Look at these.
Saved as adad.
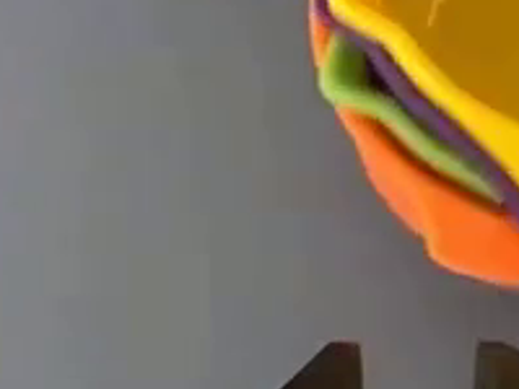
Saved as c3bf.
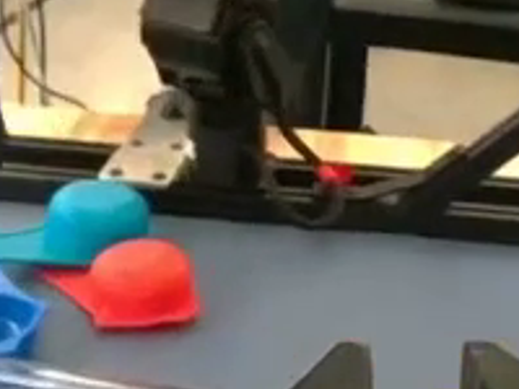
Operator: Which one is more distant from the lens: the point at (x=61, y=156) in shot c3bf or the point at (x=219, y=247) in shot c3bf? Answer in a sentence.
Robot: The point at (x=61, y=156) in shot c3bf is further.
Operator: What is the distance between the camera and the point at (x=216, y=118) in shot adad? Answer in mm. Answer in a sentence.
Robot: The point at (x=216, y=118) in shot adad sits about 192 millimeters away.
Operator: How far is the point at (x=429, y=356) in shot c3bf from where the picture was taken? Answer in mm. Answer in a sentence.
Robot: I'd estimate 450 millimeters.
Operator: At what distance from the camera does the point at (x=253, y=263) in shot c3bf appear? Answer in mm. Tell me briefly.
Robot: Approximately 535 millimeters.
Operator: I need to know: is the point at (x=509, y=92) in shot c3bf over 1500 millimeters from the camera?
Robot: Yes.
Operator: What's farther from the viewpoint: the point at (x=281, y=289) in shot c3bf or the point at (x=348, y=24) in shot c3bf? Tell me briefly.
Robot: the point at (x=348, y=24) in shot c3bf
